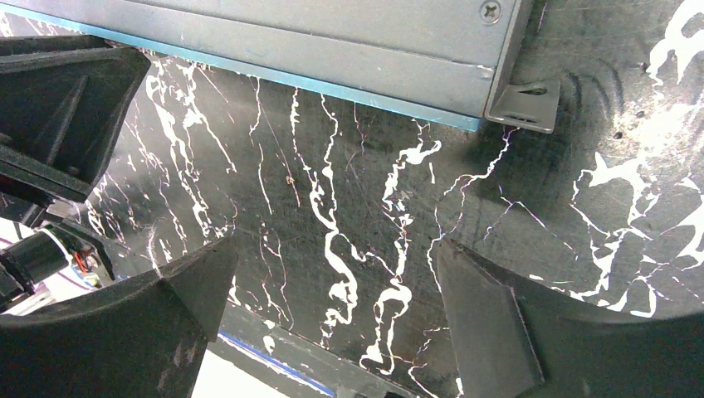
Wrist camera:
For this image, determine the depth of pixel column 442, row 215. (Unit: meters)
0.190 meters

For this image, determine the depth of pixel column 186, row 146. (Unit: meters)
0.270 meters

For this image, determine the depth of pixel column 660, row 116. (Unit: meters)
0.126 meters

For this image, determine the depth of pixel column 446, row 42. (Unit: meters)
0.108 meters

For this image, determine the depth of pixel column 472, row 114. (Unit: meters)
0.114 meters

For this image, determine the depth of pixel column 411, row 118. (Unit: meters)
0.172 meters

